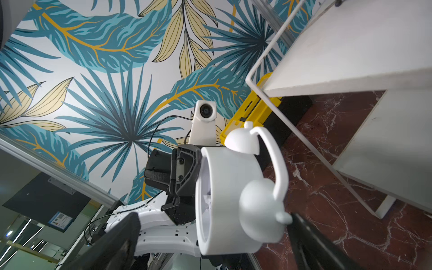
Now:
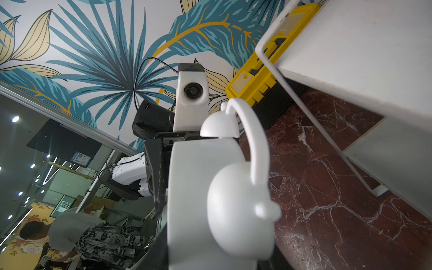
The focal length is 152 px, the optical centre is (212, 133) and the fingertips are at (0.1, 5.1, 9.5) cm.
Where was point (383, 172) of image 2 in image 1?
[377, 177]
